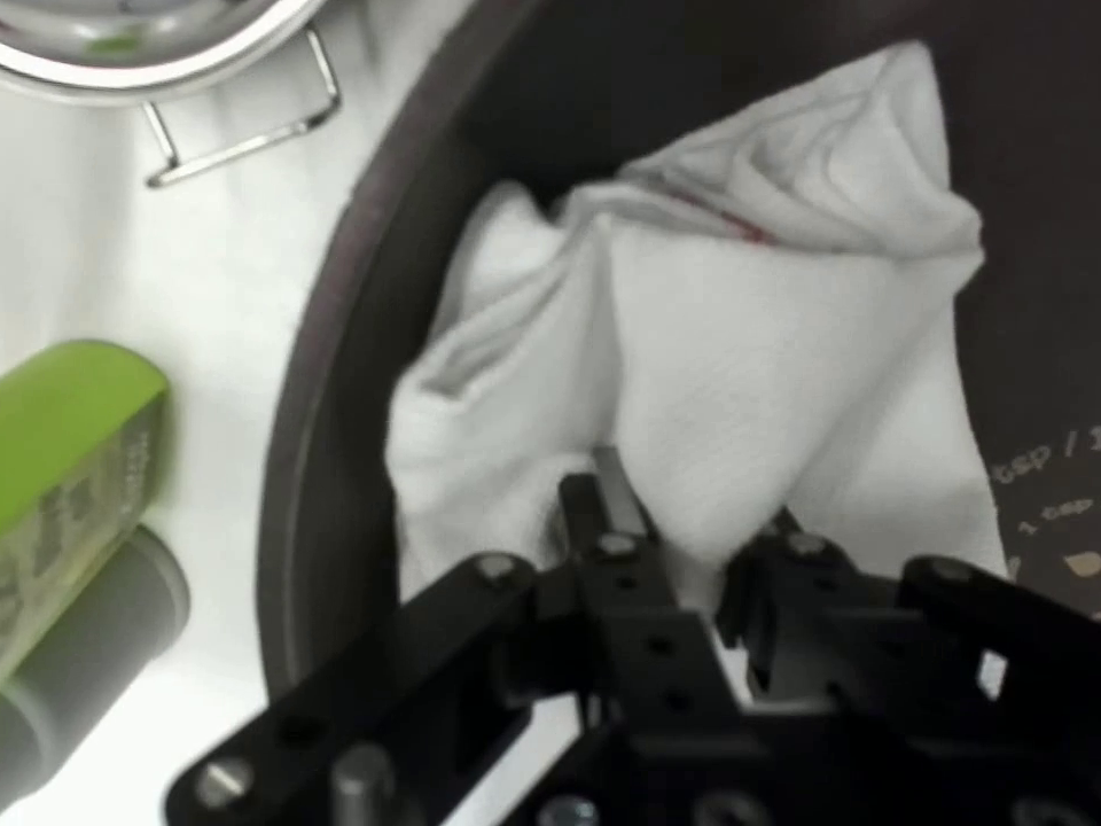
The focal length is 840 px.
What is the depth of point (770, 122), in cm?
15.3
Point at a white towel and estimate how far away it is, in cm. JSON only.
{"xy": [702, 322], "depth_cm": 14.3}
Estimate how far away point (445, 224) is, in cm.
14.5
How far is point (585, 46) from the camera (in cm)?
13.6
